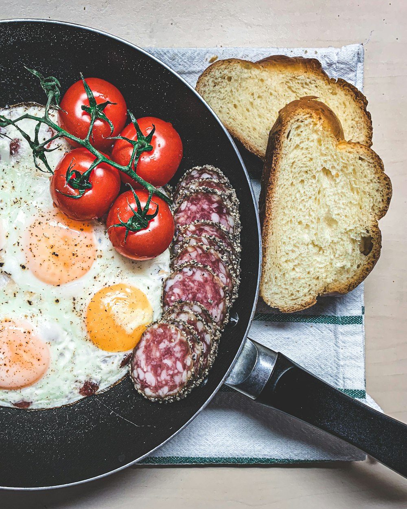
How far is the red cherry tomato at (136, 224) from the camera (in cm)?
48.5
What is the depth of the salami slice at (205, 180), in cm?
51.0
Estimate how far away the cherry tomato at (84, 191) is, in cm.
48.2
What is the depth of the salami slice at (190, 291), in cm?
49.6
